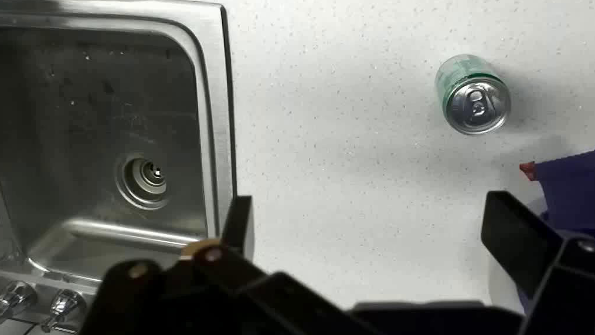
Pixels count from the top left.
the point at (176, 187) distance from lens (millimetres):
651
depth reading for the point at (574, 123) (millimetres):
477
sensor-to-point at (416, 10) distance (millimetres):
465
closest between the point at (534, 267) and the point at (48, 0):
point at (534, 267)
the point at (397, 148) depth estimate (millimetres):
526
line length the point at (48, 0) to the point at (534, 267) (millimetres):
604
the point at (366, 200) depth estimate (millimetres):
560
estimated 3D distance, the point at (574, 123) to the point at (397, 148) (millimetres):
188
